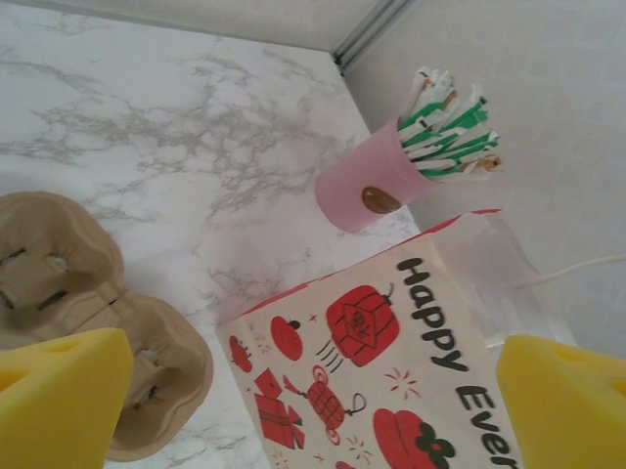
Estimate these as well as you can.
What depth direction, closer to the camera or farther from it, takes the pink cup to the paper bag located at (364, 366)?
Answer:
Closer
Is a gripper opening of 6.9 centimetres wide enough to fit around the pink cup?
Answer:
Nope
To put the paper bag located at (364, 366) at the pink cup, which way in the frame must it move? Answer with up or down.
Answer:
Up
